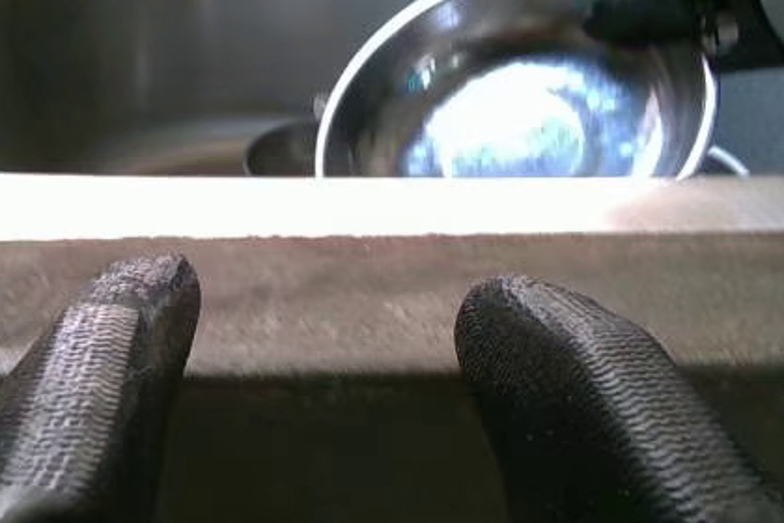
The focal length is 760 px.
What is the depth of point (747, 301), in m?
0.131
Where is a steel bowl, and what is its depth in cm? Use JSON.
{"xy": [486, 81], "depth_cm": 32.6}
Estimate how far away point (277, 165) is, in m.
0.550
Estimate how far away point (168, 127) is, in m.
0.581
